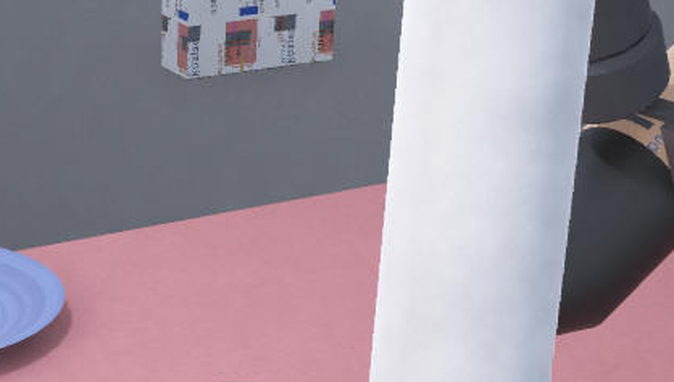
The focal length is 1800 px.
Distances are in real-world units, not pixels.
(1) The spot at pixel (597,95) and the spot at pixel (605,166): distance?
Solution: Around 6 cm, point to point.
(2) Depth ordering question: the spot at pixel (539,329) in front of the spot at pixel (597,95) relative to the camera?
Solution: yes
(3) Can you measure the spot at pixel (479,315) to the spot at pixel (224,292)?
Solution: Approximately 76 cm.
(4) Which is farther out, the spot at pixel (605,166) or the spot at pixel (650,363)?
Solution: The spot at pixel (650,363) sits farther back.
(5) How far is the spot at pixel (224,292) from me, looking through this camera?
Solution: Maybe 139 cm.
(6) Tell me the distance from the viewpoint to the spot at pixel (479,315).
Solution: Roughly 64 cm from the viewpoint.
(7) What is the depth value of the spot at pixel (255,234)?
Solution: Roughly 151 cm.
